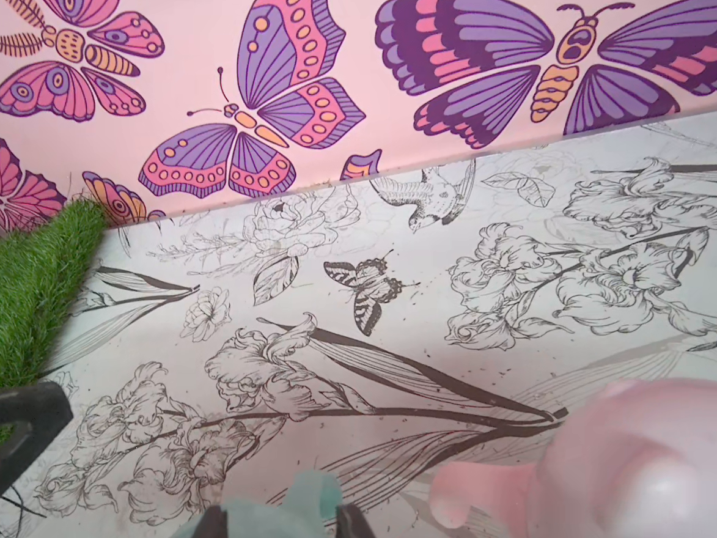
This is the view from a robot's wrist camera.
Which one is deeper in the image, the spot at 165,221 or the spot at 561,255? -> the spot at 165,221
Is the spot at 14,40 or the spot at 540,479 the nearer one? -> the spot at 540,479
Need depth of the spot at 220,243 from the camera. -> 0.471 m
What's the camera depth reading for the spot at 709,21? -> 0.447 m
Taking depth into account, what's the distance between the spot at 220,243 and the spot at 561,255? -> 0.340 m
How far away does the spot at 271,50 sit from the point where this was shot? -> 0.436 m
